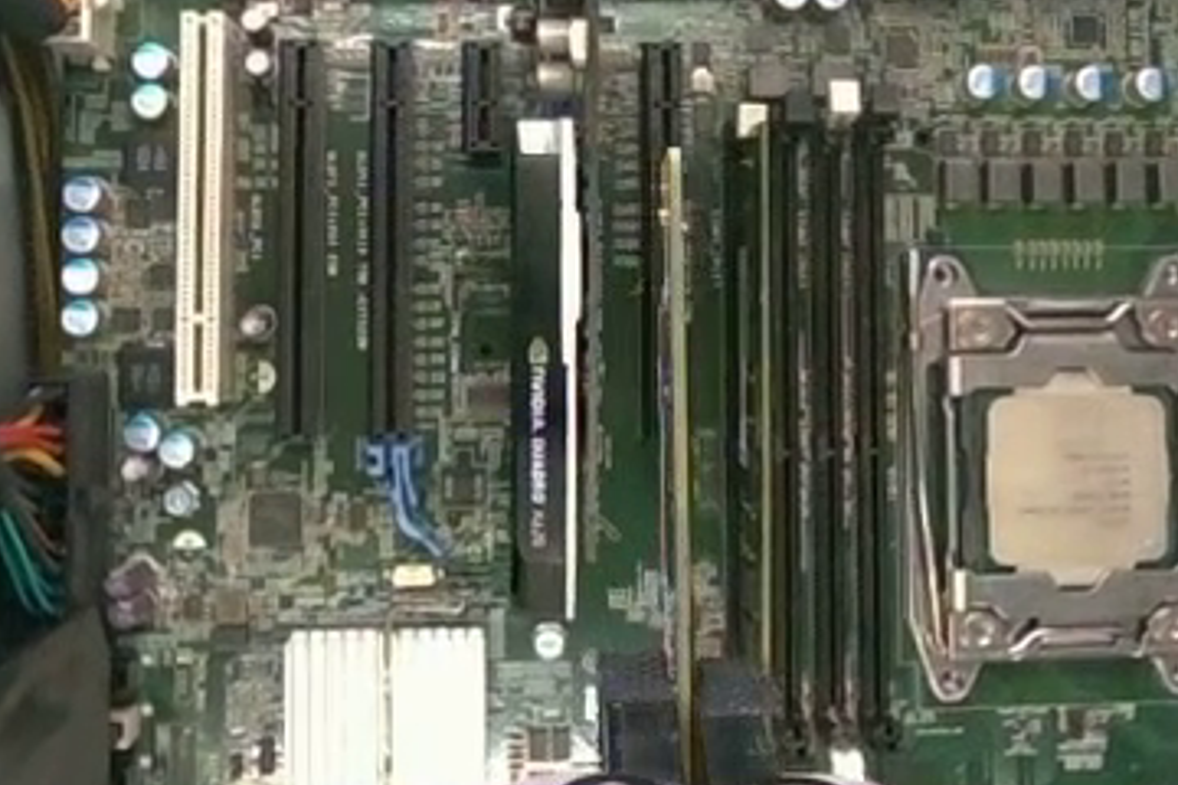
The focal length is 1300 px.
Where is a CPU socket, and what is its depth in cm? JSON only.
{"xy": [1074, 479], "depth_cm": 29.7}
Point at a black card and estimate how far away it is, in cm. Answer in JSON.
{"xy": [541, 364], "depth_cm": 22.8}
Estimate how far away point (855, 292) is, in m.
0.301
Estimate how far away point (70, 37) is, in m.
0.270
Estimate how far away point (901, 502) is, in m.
0.300
